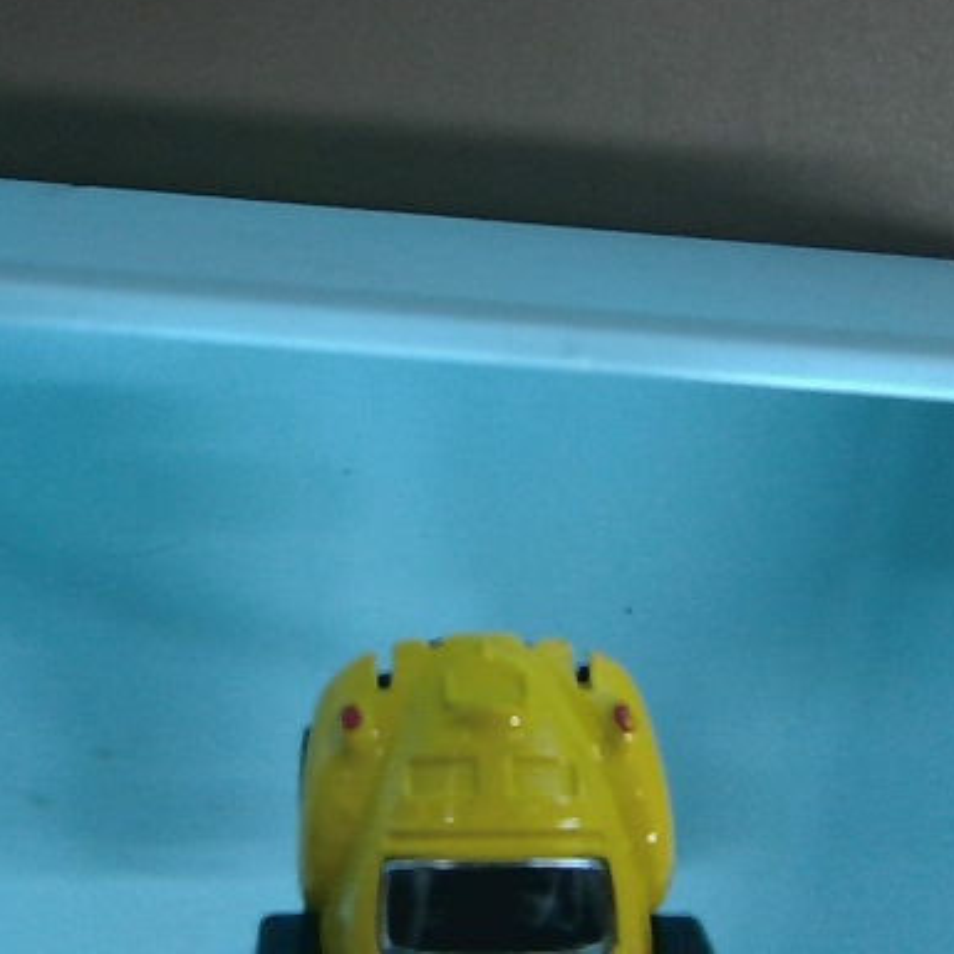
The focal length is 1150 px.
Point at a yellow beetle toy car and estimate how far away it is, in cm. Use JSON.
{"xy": [486, 806], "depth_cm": 13.1}
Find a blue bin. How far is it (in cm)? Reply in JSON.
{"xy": [3, 496], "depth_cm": 22.4}
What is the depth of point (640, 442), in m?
0.223
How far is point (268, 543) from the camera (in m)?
0.228
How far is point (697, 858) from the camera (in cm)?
25.4
